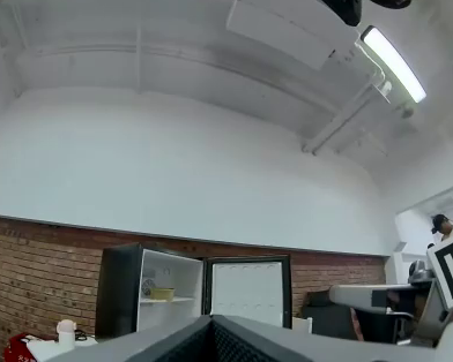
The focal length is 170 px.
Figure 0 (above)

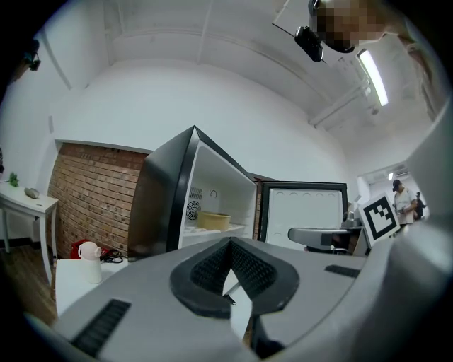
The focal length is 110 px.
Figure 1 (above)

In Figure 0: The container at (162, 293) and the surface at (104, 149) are 136 centimetres apart.
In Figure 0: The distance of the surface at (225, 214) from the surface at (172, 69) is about 167 centimetres.
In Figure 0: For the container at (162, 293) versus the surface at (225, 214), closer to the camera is the container at (162, 293).
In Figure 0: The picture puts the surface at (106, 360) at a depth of 3 centimetres.
